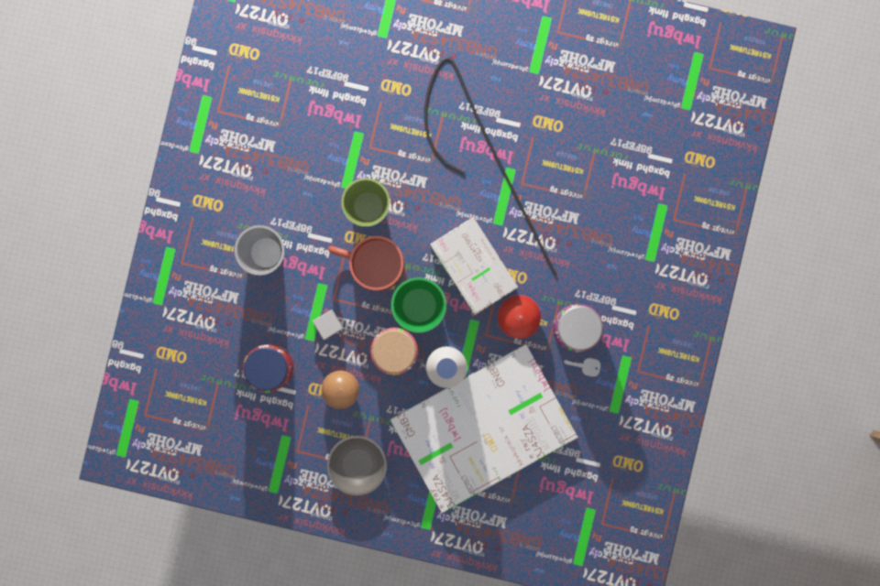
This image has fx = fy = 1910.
Operator: Ranking the key @ (588, 366) and the spot at (5, 129) by distance from the camera, which comes out farther?
Robot: the spot at (5, 129)
Operator: Would you say the bottle @ (446, 366) sits under 5 meters away from the camera? Reply YES or NO.
Robot: YES
Operator: How far away does the cup @ (259, 250) sit from the point where this was shot?
Robot: 2.88 meters
